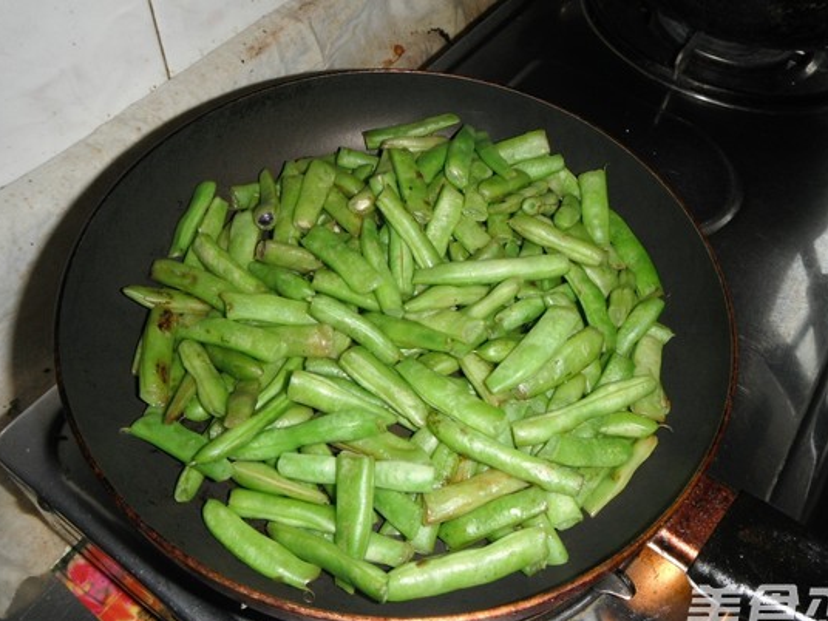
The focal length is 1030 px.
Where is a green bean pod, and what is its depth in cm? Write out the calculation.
Position in the image: (257, 547)
Edge pixels: (203, 510), (309, 583)
Size in pixels = √((309 − 203)² + (583 − 510)²) = 129 px
Physical size ≈ 4.9 cm
Distance = focal length × physical size ÷ size in pixels = 1030 × 4.9 ÷ 129 = 39.1 cm
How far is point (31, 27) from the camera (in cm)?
47.1
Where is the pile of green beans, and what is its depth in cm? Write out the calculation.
Position in the image: (402, 360)
Edge pixels: (142, 397), (661, 323)
Size in pixels = √((661 − 142)² + (397 − 323)²) = 524 px
Physical size ≈ 21.9 cm
Distance = focal length × physical size ÷ size in pixels = 1030 × 21.9 ÷ 524 = 43.0 cm
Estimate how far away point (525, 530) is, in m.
0.392
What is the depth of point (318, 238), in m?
0.449
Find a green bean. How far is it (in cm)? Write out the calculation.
Position in the image: (468, 566)
Edge pixels: (388, 590), (546, 544)
Size in pixels = √((546 − 388)² + (590 − 544)²) = 165 px
Physical size ≈ 6.2 cm
Distance = focal length × physical size ÷ size in pixels = 1030 × 6.2 ÷ 165 = 38.7 cm
